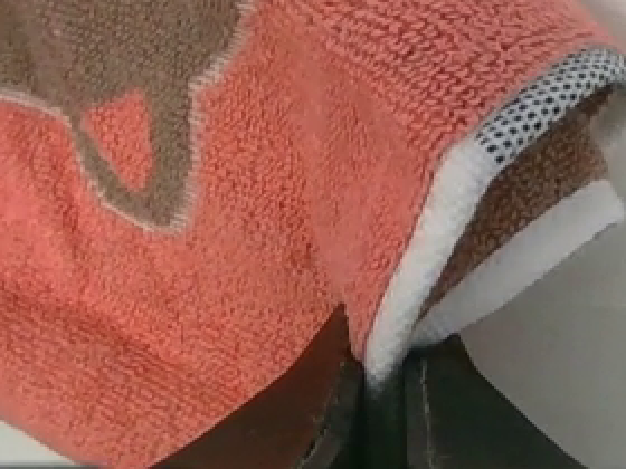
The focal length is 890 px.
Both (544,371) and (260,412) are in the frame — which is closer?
(260,412)

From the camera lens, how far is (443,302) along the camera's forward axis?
0.12 meters

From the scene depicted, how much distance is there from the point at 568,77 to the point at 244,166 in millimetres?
60

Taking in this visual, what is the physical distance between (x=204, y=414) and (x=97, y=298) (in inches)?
1.27

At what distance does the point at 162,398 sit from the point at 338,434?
87mm

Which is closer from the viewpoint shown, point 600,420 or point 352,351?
point 352,351

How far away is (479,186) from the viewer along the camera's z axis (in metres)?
0.10

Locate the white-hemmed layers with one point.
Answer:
[396,407]

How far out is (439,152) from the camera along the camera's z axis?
10.6 centimetres

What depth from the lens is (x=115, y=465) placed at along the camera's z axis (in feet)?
0.57

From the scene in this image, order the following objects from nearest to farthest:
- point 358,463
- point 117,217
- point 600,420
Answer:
point 358,463, point 600,420, point 117,217

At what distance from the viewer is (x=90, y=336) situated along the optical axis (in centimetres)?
17.8

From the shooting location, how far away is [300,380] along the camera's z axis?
0.11 metres

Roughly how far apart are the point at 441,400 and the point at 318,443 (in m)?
0.02

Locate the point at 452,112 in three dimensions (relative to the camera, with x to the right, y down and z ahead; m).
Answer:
(0.017, -0.015, 0.106)

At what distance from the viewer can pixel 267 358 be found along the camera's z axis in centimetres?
15.6

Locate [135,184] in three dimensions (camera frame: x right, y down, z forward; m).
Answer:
(-0.031, -0.009, 0.164)

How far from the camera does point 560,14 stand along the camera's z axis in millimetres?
112
